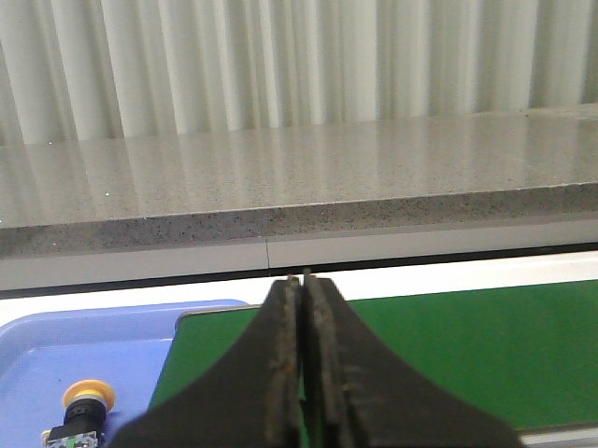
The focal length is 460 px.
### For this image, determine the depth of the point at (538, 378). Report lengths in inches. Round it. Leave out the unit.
12

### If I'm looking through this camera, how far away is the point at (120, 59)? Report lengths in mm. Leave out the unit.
1049

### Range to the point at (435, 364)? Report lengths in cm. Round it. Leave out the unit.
31

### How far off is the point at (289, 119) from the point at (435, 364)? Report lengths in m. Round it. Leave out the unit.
0.87

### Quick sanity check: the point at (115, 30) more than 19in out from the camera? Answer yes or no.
Yes

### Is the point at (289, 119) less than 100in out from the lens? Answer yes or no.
Yes

